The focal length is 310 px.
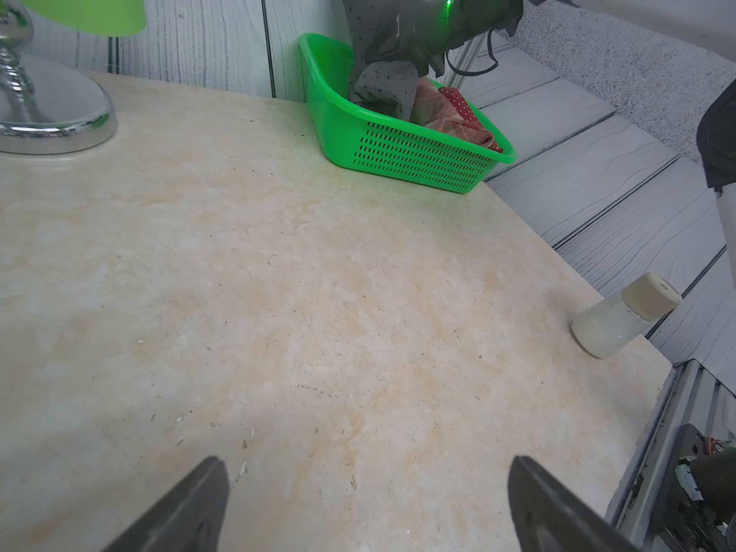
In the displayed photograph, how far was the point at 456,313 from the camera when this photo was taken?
37.9 cm

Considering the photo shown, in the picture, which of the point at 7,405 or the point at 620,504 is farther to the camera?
the point at 620,504

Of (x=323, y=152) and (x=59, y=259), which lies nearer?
(x=59, y=259)

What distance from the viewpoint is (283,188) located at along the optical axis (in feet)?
1.279

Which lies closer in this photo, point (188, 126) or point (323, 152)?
point (188, 126)

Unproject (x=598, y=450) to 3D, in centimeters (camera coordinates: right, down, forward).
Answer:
(24.3, 17.3, 33.1)

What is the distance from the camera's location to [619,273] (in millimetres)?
610

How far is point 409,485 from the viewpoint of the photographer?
22.7 centimetres

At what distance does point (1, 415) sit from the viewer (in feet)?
0.516

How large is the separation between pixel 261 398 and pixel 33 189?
25.3cm

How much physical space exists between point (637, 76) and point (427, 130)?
418 millimetres

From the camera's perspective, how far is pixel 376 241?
0.404 m

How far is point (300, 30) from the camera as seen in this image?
52.0 centimetres

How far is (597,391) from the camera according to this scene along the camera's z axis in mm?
397

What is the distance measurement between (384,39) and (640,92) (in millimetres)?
472

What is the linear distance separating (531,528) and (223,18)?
23.70 inches

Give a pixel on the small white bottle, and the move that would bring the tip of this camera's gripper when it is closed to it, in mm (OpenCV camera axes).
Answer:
[623,315], offset (327, -6, 311)

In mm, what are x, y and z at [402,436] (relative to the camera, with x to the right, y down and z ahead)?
(27, 123, 249)
